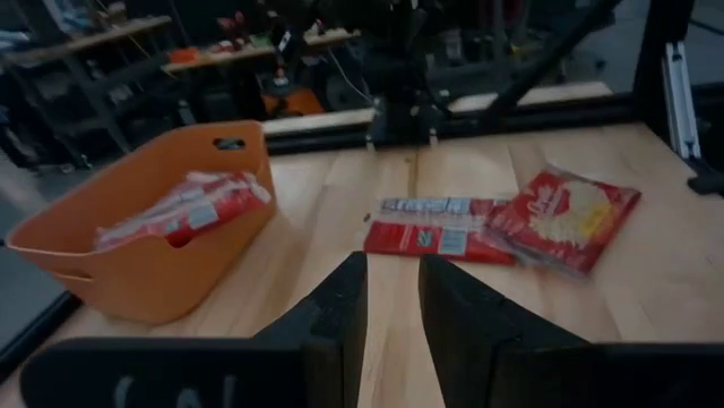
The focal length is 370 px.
Input: Side offset from my fingertips to the narrow bags @ (436, 227)? Use mm. A rough figure will do. Say it as you would aloud.
Output: seventy-seven millimetres right
Input: which way to nudge the arm for the basket @ (135, 255), left or right
Output: left
Input: How much distance separates the camera from the narrow bags @ (436, 227)? Use mm. A rough figure will do. Say it as you would aloud.
Output: four hundred fifty millimetres
Input: 400 millimetres forward along the gripper axis — would that still leave it short of the basket @ (135, 255)? Reply YES or NO.
Output: NO
